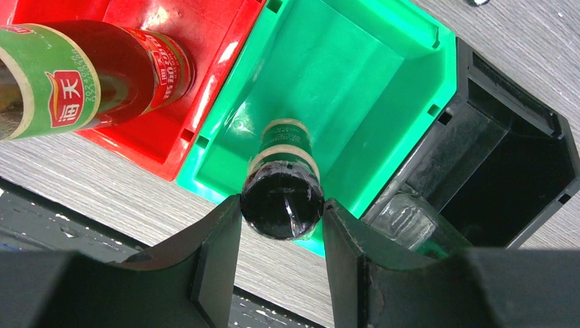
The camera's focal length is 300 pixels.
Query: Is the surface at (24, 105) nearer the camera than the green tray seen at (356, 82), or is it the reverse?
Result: surface at (24, 105)
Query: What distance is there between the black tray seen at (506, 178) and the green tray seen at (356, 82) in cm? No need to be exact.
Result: 15
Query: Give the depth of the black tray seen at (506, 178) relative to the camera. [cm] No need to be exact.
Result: 25
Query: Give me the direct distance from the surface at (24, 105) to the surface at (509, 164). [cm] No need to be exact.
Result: 32
